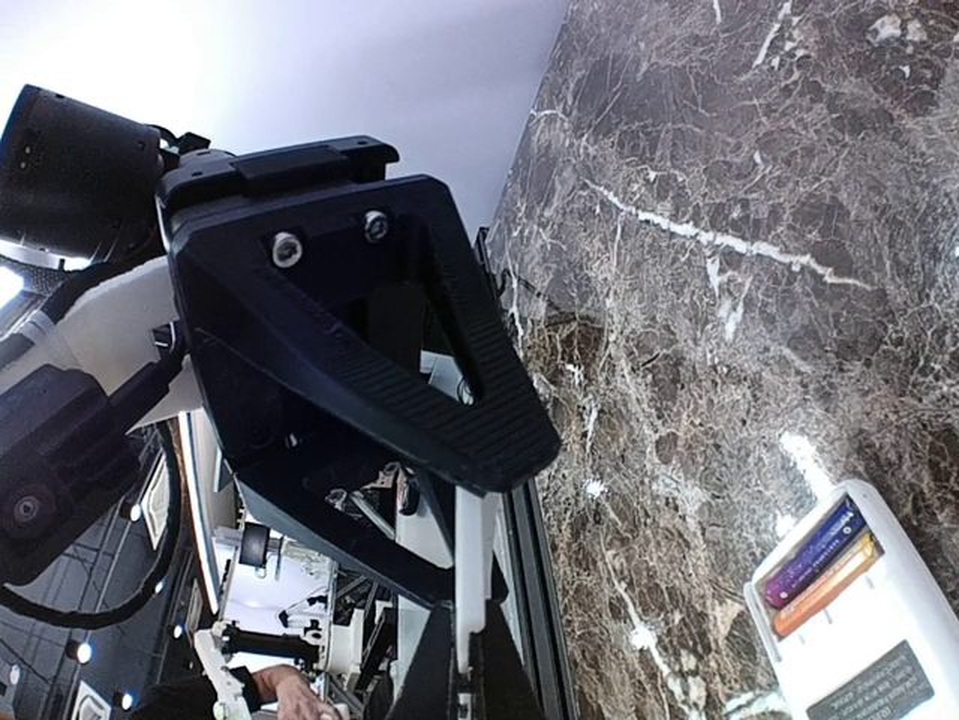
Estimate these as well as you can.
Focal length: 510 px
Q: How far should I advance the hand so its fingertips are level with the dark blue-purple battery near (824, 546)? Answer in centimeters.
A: About 1.8 cm.
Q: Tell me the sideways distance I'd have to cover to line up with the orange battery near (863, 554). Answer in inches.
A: Something like 4.1 in right.
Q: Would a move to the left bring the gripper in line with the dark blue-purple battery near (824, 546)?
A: no
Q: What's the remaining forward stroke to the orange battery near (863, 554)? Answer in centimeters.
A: Estimated 0.7 cm.
